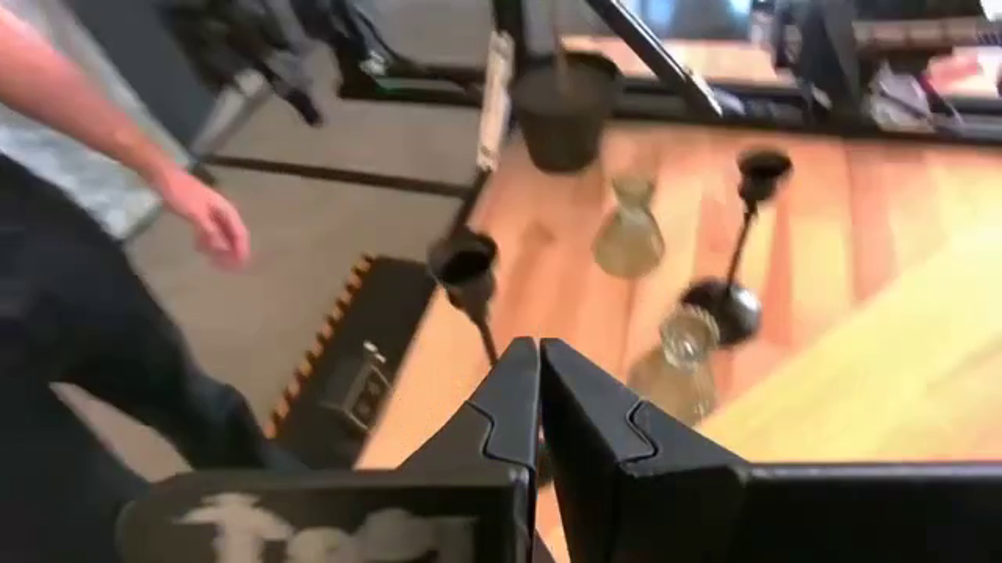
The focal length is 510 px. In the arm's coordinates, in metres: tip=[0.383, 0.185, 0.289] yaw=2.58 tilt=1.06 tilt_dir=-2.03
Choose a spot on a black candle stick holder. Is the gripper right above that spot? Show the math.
Black candle stick holder: pixel (714, 294)
Going straight down, the gripper lands: below the image
Error right in the image: about 0.125 m
Error up in the image: about 0.219 m
Image right, in the arm's axes = (cos(yaw), sin(yaw)) = (cos(2.58), sin(2.58)) = (-0.846, 0.533)
Image up, in the arm's axes = (-sin(yaw), cos(yaw)) = (-0.533, -0.846)
Move = error right * image right + error up * image up = 0.125 * (-0.846, 0.533) + 0.219 * (-0.533, -0.846) = (-0.222, -0.119) m
New position = tip + move = (0.383, 0.185) + (-0.222, -0.119) = (0.161, 0.066) m
Distance to move = sqrt((-0.222)^2 + (-0.119)^2) = 0.252 m
Lined up (within 0.02 m)? 0.252 >= 0.02, so no
